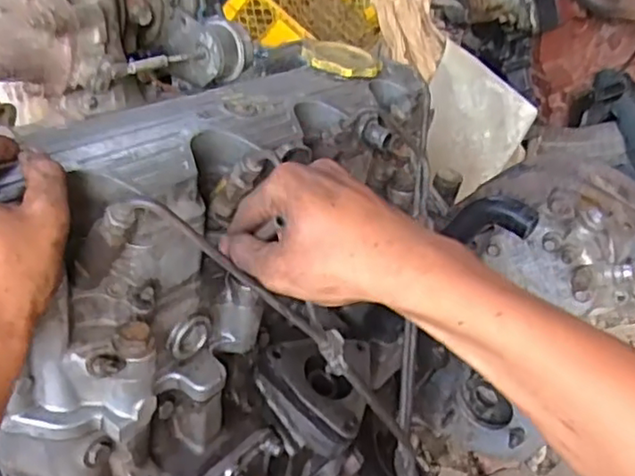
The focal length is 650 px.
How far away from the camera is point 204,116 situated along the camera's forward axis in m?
0.485

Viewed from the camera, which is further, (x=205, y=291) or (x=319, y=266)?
(x=205, y=291)

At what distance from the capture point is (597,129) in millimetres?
1530

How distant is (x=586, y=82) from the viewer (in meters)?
1.576

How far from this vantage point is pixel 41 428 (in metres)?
0.407

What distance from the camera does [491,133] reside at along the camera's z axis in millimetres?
1292

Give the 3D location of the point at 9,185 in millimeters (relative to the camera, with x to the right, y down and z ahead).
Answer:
(-172, -29, 362)

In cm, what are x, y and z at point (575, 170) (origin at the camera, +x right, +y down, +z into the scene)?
(26.4, -6.9, 66.5)

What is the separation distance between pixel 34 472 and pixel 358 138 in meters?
0.357

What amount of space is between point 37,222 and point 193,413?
0.674 feet

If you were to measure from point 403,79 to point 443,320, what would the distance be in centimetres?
40.0

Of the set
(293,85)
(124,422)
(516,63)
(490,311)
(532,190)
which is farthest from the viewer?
(516,63)

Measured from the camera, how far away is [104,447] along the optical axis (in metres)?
0.429

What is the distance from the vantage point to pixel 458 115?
1256mm

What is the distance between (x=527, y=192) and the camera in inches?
25.11

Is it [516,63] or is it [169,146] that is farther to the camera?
[516,63]

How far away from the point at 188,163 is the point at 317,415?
23.3cm

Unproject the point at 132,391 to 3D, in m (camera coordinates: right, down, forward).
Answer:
(-0.117, 0.097, 0.411)

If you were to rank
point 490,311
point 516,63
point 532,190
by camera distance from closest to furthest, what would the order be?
point 490,311, point 532,190, point 516,63

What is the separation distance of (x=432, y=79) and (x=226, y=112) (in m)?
0.822

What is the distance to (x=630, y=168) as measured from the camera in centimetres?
147.9

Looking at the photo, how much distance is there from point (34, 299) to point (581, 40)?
1.558 meters

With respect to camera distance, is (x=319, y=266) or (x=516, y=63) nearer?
(x=319, y=266)
